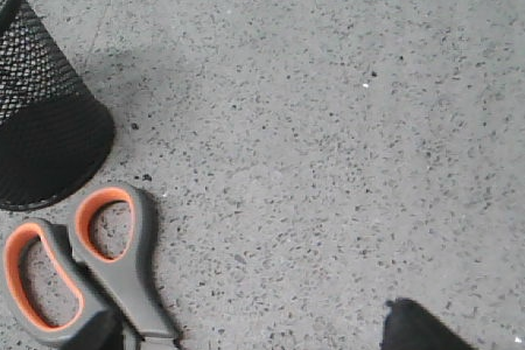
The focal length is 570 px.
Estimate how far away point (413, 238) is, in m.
0.241
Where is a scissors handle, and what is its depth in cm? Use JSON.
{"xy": [55, 239], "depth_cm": 27.5}
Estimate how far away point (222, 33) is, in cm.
34.9
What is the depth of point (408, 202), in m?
0.251
